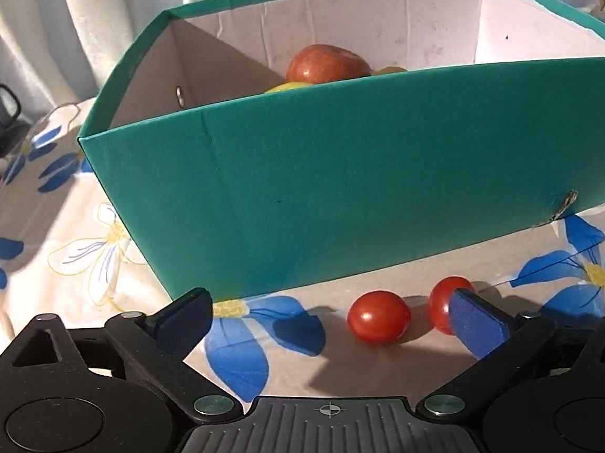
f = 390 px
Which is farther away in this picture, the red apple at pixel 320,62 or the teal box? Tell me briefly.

The red apple is deeper.

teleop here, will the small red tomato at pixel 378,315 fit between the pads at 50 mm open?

Yes.

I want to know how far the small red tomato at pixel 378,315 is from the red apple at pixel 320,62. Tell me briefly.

I'd say 190 mm.

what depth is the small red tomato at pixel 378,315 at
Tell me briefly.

159 mm or so.

